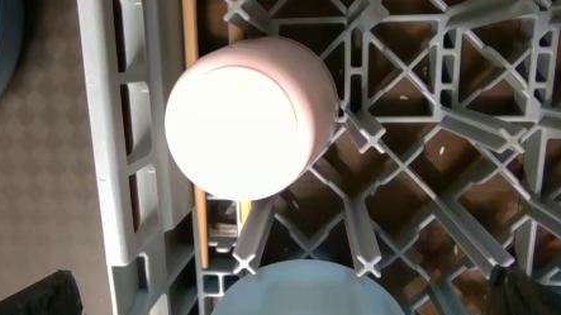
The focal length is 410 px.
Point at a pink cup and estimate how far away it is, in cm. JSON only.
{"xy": [247, 119], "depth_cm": 14.7}
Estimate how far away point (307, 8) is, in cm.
23.4
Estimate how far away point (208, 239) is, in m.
0.258
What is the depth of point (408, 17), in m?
0.221
